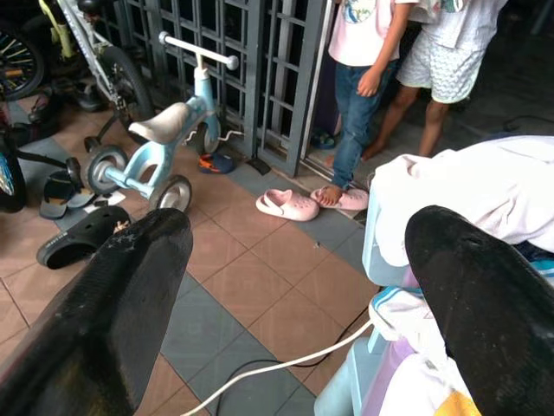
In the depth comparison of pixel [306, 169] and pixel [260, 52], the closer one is pixel [260, 52].
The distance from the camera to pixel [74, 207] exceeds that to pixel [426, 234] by 1.2 m.
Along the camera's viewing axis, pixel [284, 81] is 1.3 m out.
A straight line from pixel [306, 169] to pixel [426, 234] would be 1.4 m long.
